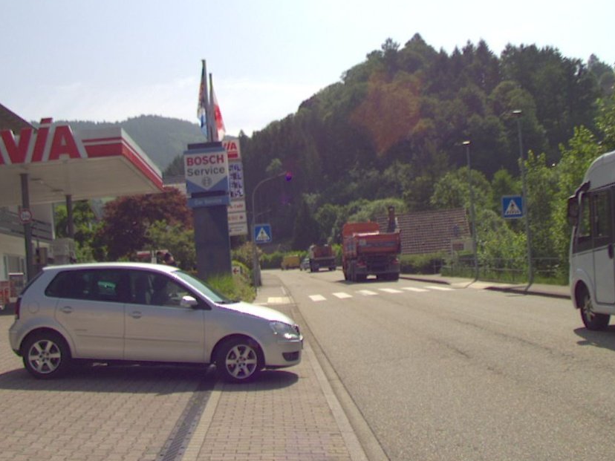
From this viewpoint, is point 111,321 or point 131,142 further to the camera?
point 131,142

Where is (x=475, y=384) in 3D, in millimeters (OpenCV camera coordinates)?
(1899, 1711, 8526)

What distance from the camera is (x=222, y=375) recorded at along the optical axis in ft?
29.8

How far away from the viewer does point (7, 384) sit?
29.2 feet

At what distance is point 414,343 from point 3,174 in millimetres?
14510

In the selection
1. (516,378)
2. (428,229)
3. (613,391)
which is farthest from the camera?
(428,229)

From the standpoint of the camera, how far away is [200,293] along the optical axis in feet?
30.5

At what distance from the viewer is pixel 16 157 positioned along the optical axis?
2063 centimetres

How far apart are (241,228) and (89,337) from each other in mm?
21711

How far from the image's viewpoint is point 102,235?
53.6 meters

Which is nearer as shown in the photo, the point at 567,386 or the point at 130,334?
the point at 567,386

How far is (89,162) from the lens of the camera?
832 inches

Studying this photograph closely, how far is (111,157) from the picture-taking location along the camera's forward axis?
20.9 meters

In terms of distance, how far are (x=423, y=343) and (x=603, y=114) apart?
1436 centimetres

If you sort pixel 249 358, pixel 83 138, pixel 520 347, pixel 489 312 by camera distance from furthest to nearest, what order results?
pixel 83 138 → pixel 489 312 → pixel 520 347 → pixel 249 358

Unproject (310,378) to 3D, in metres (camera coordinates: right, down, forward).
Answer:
(0.03, 1.91, 9.78)

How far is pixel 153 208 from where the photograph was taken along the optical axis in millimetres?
54060

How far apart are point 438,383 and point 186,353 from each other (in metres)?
3.06

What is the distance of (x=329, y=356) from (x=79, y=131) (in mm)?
12322

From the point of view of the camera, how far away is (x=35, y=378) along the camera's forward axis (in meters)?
9.07

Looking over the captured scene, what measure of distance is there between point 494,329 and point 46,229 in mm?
30093

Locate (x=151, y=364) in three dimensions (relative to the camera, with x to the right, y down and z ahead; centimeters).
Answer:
(-194, 163, 906)

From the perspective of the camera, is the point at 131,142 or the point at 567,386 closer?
the point at 567,386
